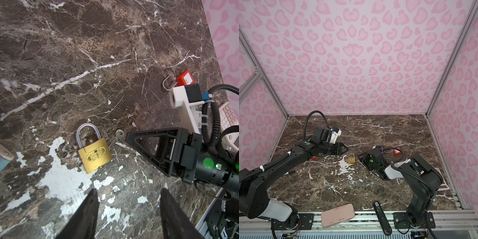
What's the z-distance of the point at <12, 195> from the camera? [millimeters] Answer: around 182 millimeters
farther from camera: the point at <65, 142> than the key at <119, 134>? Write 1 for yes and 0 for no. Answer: 0
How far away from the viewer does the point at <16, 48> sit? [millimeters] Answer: around 202 millimeters
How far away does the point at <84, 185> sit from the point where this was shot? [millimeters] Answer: around 225 millimeters
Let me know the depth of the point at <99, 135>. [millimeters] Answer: around 233 millimeters
